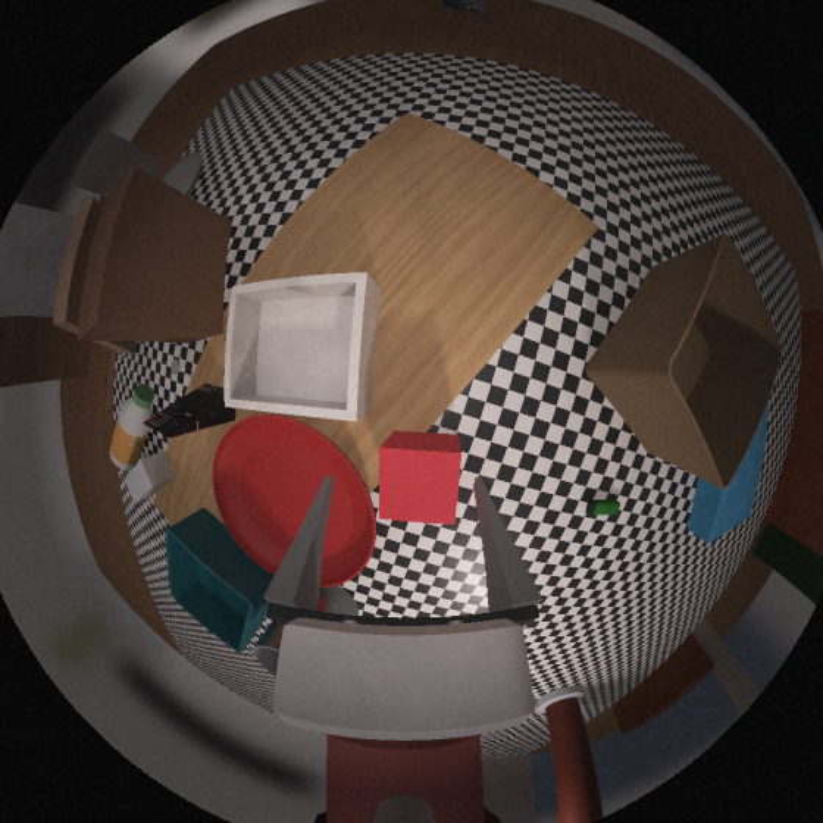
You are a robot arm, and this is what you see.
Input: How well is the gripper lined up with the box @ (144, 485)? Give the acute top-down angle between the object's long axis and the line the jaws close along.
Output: 28 deg
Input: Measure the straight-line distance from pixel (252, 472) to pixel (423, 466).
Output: 19.2 cm
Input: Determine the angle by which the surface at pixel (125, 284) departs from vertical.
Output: 0 deg
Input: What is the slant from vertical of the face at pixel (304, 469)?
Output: 90 deg
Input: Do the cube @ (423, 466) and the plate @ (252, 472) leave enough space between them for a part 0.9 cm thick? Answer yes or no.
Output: yes
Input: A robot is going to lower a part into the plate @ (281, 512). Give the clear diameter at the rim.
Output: 18.3 cm
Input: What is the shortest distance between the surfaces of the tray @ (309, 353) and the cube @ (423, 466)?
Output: 2.4 cm
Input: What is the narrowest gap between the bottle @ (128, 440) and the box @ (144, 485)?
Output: 1.1 cm
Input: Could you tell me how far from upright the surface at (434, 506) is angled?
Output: 90 deg
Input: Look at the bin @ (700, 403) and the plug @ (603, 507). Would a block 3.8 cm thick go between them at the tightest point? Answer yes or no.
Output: yes
